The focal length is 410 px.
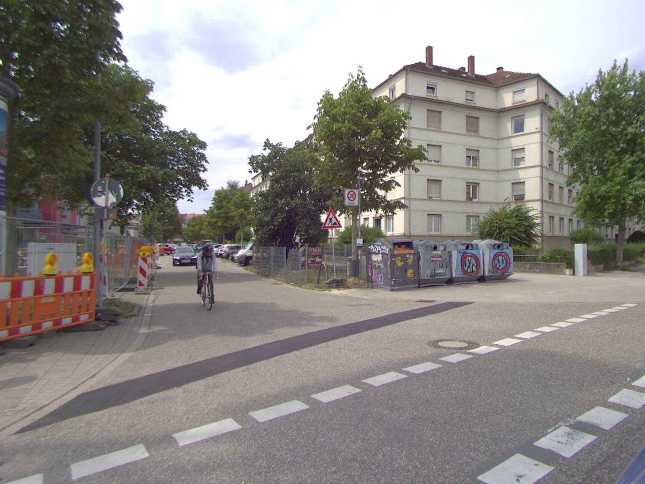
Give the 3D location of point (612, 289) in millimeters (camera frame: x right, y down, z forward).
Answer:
(9064, 1441, 12582)

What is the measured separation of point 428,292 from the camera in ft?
43.8

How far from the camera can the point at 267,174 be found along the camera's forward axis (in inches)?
875

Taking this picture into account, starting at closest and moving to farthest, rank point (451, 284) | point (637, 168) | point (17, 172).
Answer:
point (17, 172) < point (451, 284) < point (637, 168)

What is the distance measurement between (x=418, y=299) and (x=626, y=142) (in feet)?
54.5

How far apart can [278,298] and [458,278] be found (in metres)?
7.11

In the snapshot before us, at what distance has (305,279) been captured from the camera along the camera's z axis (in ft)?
58.6

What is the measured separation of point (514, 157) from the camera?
37.9 metres

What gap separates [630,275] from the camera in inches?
709

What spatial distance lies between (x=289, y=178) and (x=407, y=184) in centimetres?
1591

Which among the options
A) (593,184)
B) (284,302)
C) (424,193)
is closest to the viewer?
(284,302)

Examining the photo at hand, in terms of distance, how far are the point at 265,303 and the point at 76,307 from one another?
4.41 meters

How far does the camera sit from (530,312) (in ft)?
28.6

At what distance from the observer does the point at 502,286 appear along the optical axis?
1417 centimetres

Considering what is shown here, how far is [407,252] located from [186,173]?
44.1ft

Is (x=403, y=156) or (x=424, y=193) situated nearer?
(x=403, y=156)

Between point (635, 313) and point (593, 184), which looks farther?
point (593, 184)

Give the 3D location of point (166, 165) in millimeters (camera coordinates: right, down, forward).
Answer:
(-8412, -3974, 22295)

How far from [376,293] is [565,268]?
1039cm

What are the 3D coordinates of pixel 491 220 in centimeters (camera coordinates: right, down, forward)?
(1035, -123, 2480)

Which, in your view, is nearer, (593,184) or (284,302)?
(284,302)

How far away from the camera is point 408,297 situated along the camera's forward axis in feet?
40.3

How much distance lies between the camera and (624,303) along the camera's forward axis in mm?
9912
